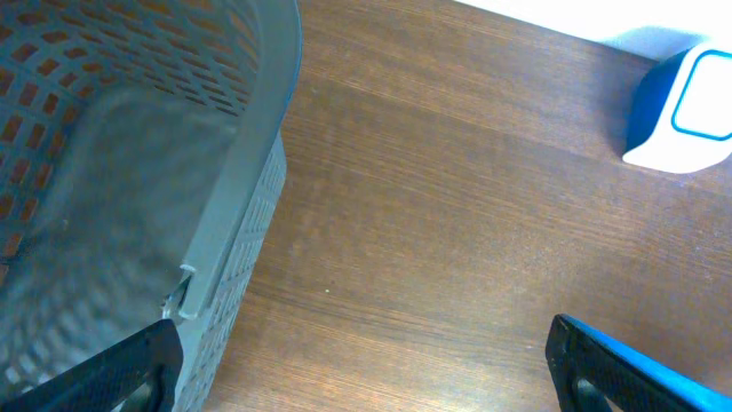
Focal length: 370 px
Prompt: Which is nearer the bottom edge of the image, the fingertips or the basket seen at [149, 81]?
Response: the fingertips

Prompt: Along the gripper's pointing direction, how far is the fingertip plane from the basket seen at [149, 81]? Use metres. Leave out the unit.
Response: 0.343

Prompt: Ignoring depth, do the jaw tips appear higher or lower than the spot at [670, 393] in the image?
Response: higher

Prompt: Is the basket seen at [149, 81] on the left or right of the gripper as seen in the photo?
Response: left

